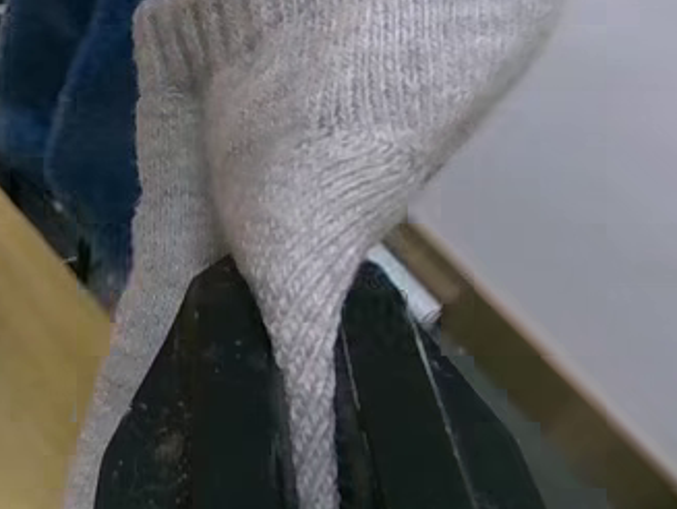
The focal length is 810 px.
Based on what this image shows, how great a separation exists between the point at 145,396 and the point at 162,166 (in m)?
0.042

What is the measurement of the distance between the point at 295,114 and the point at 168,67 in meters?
0.025

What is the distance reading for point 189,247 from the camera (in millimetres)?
97

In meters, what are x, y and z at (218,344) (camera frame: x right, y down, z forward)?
(-0.010, 0.008, 0.070)

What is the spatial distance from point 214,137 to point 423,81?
0.082ft

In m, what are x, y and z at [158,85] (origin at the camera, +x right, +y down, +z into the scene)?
(-0.023, -0.022, 0.101)

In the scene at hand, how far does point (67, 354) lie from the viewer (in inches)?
8.69

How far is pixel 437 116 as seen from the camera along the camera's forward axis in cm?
8.3

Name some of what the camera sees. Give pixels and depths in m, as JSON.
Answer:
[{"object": "light grey sock", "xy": [375, 46], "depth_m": 0.081}]

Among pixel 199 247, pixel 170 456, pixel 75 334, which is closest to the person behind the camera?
pixel 170 456

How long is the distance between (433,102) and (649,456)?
1.110 metres

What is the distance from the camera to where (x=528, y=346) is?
1.128m

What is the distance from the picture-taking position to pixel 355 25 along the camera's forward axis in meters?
0.081

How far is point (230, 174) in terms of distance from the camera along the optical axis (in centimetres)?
8.6

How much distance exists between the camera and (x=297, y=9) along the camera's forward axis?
84 mm

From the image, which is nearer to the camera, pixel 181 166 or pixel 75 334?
pixel 181 166

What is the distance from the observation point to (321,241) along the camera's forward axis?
0.248 feet
